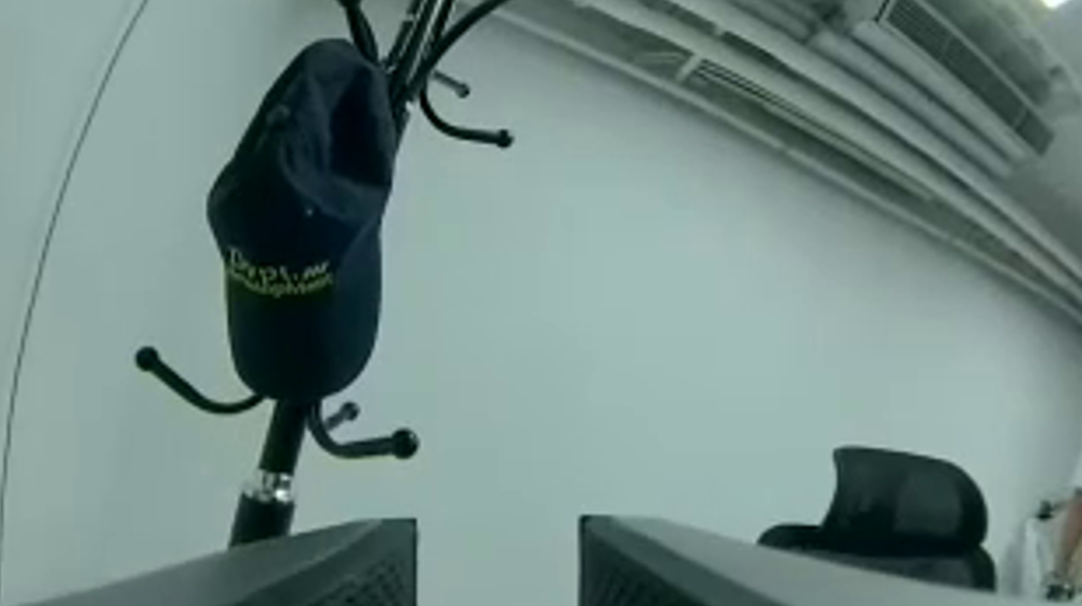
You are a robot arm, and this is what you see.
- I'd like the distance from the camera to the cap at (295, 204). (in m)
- approx. 0.347 m
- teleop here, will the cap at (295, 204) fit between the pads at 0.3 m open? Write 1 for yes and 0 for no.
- 1
